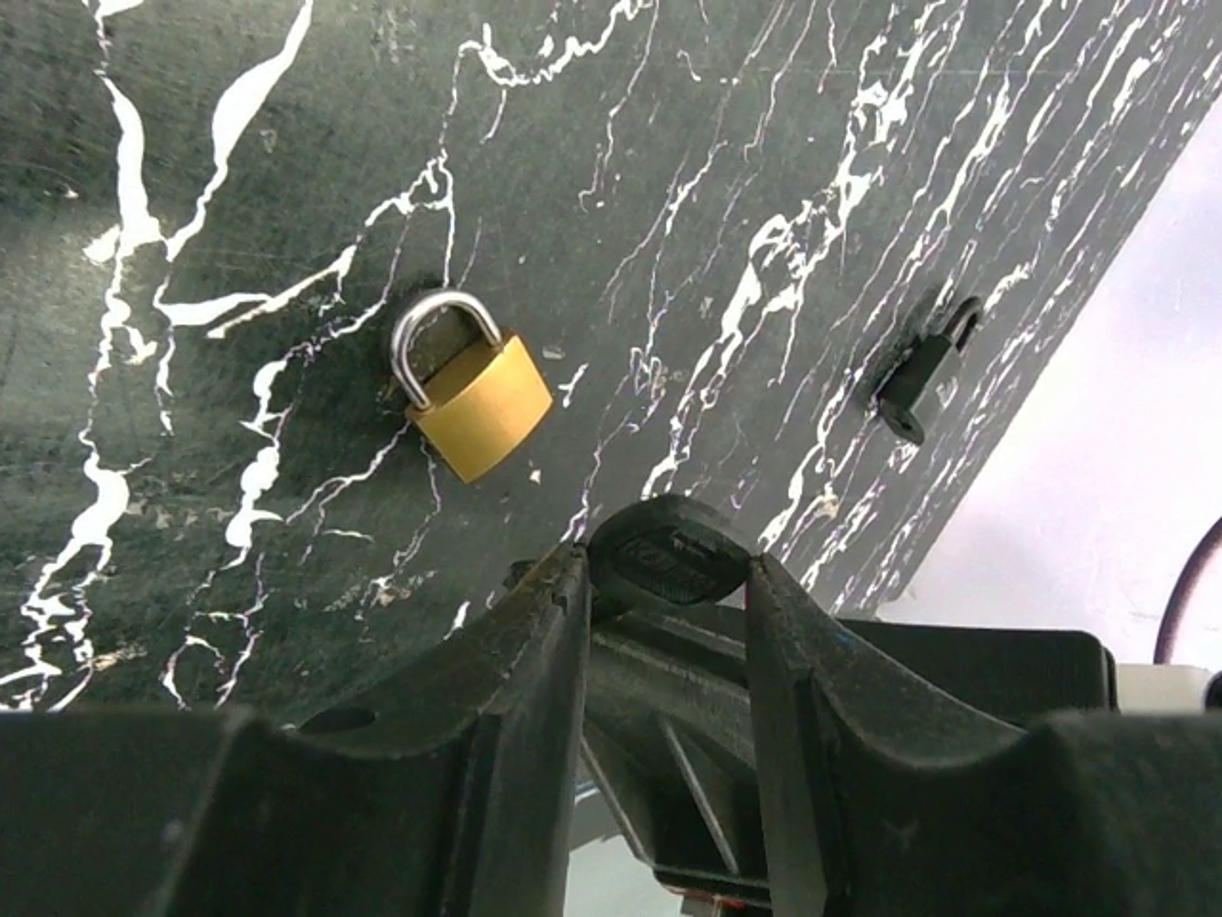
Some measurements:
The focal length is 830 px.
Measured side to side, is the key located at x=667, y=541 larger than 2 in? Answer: Nope.
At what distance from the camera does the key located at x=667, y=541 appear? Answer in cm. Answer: Somewhere near 14.1 cm.
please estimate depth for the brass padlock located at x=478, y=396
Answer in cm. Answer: 22.4 cm from the camera.
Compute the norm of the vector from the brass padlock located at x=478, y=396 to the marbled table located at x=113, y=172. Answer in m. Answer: Somewhere around 0.097 m.
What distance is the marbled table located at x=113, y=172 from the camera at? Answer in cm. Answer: The camera is 14.6 cm from the marbled table located at x=113, y=172.
